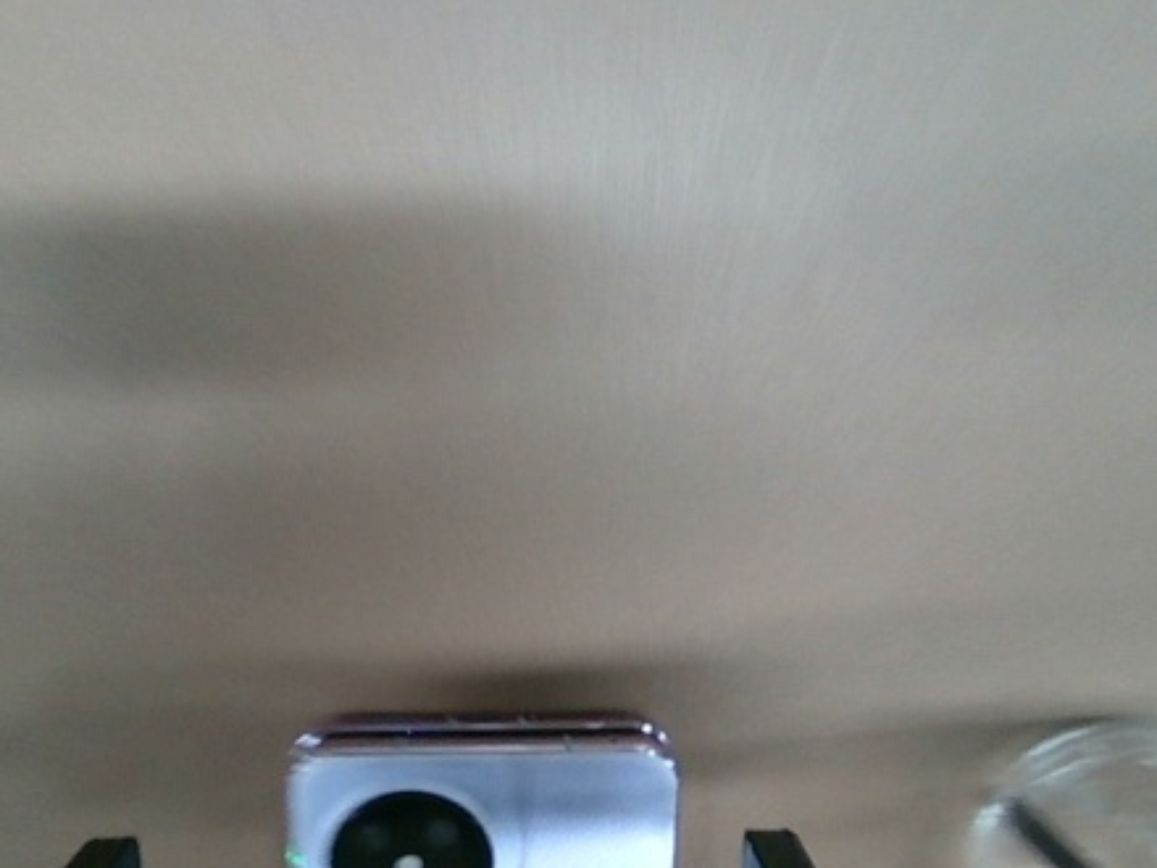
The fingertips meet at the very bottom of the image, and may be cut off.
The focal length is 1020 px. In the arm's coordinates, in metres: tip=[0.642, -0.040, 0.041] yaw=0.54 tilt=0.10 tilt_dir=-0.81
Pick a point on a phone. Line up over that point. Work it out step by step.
Phone: pixel (485, 856)
Where the gripper would land: (450, 733)
Gap right in the image ≈ 0.007 m
Gap up in the image ≈ -0.026 m
Image right, in the arm's axes = (cos(yaw), sin(yaw)) = (cos(0.54), sin(0.54)) = (0.858, 0.514)
Image up, in the arm's axes = (-sin(yaw), cos(yaw)) = (-0.514, 0.858)
Move = gap right × image right + gap up × image up = 0.007 × (0.858, 0.514) + (-0.026) × (-0.514, 0.858) = (0.019, -0.019) m
Target = tip + move = (0.642, -0.040) + (0.019, -0.019) = (0.661, -0.059) m
Distance to move = √(0.019² + (-0.019)²) = 0.027 m
Already lined up (within 0.02 m)? 0.027 ≥ 0.02, so no
